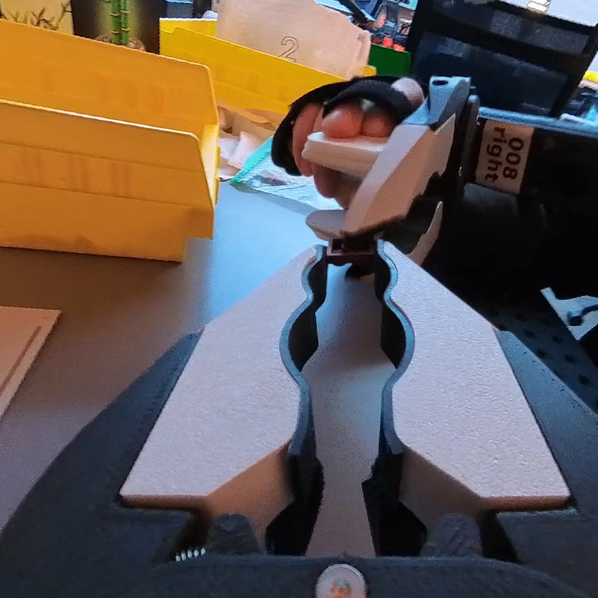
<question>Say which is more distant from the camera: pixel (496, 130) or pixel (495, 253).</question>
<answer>pixel (495, 253)</answer>
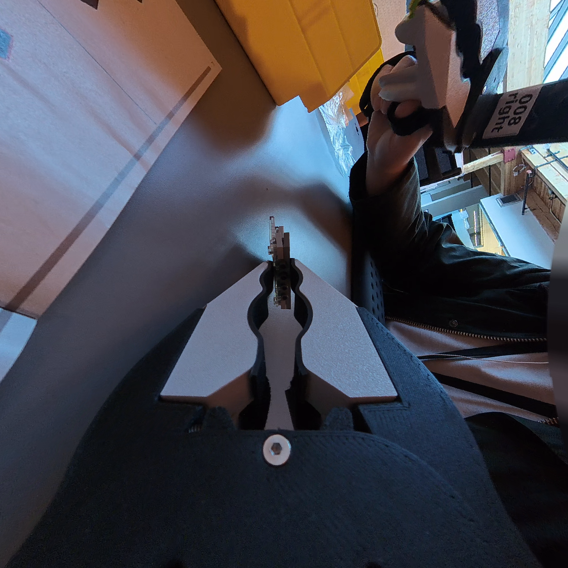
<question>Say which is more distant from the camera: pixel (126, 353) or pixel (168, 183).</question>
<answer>pixel (168, 183)</answer>
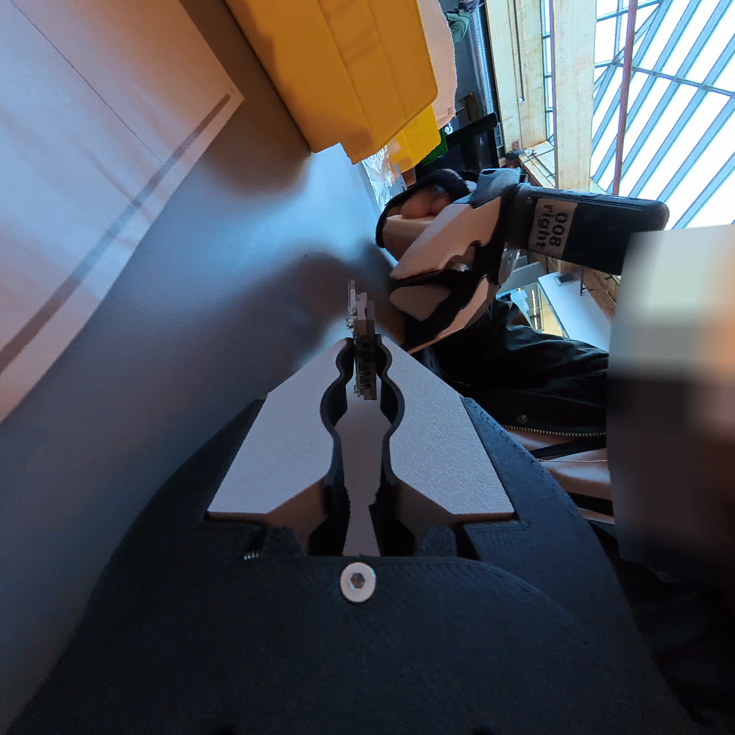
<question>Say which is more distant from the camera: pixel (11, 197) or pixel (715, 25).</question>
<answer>pixel (715, 25)</answer>
